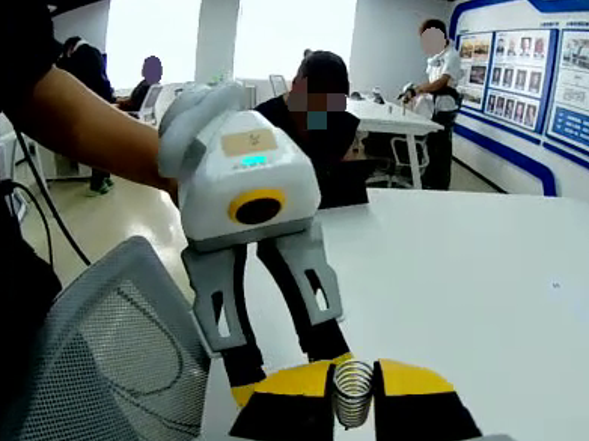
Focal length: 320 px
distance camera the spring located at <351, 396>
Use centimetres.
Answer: 10.4
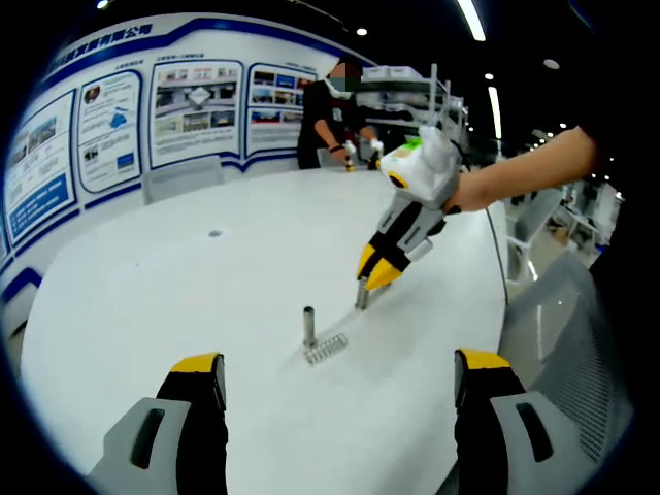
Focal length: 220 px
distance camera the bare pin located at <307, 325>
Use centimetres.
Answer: 22.3
